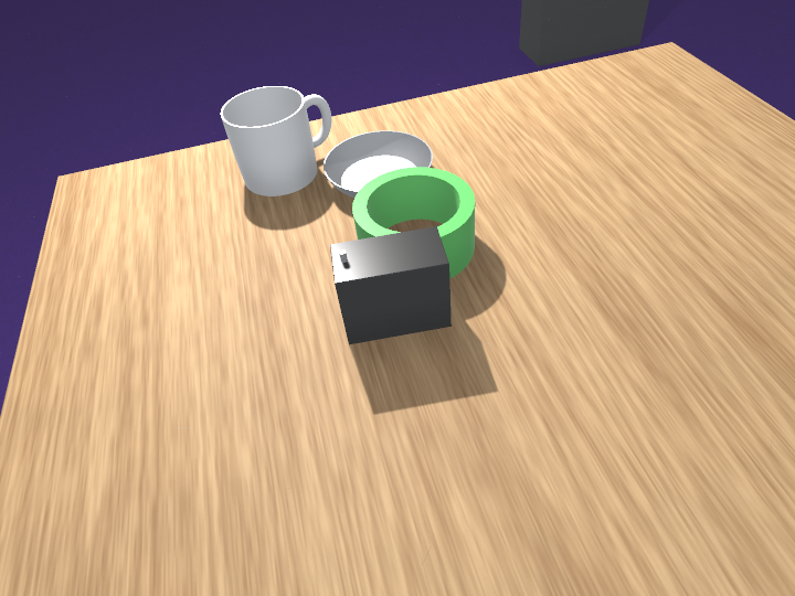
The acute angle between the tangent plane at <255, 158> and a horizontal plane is 89°.
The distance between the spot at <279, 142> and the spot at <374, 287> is 21.5 centimeters.
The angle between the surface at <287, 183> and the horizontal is 87°.
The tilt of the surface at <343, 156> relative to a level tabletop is 55°.
